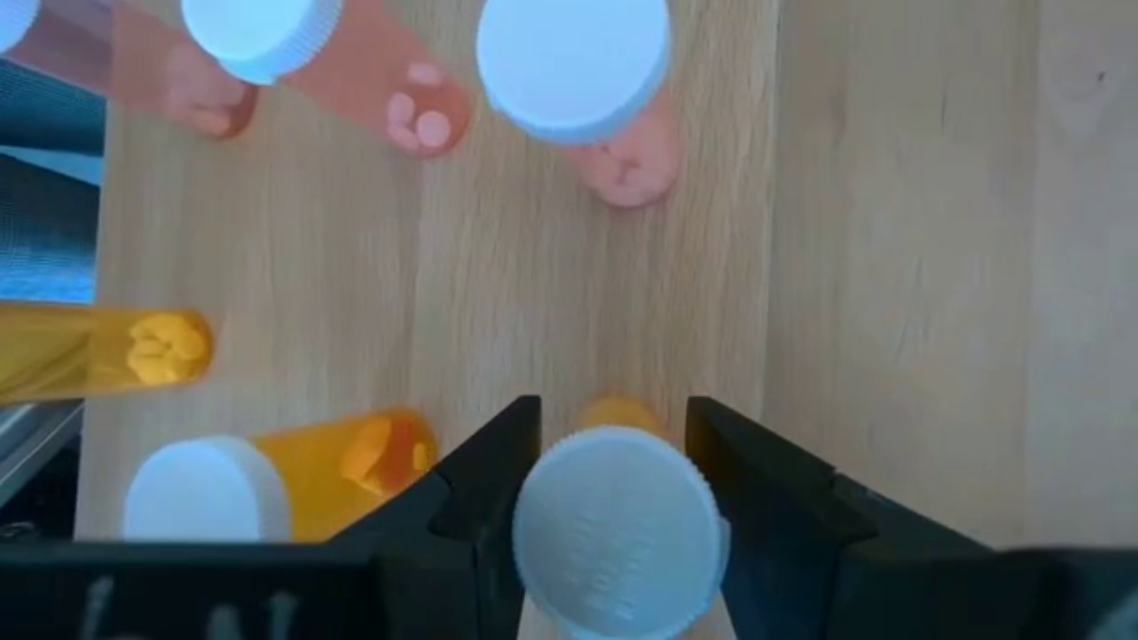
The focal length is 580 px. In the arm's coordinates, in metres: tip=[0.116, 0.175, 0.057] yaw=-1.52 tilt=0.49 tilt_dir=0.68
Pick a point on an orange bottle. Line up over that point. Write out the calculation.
Orange bottle: pixel (617, 516)
Spot straight below the gripper: (623, 411)
Offset right in the image ≈ 0.008 m
Offset up in the image ≈ -0.007 m
Image right, in the arm's axes = (cos(yaw), sin(yaw)) = (cos(-1.52), sin(-1.52)) = (0.051, -0.999)
Image up, in the arm's axes = (-sin(yaw), cos(yaw)) = (0.999, 0.051)
Move = offset right × image right + offset up × image up = 0.008 × (0.051, -0.999) + (-0.007) × (0.999, 0.051) = (-0.007, -0.008) m
New position = tip + move = (0.116, 0.175) + (-0.007, -0.008) = (0.109, 0.167) m
Length of the move = √((-0.007)² + (-0.008)²) = 0.011 m
Lined up already (within 0.02 m)? 0.011 < 0.02, so yes
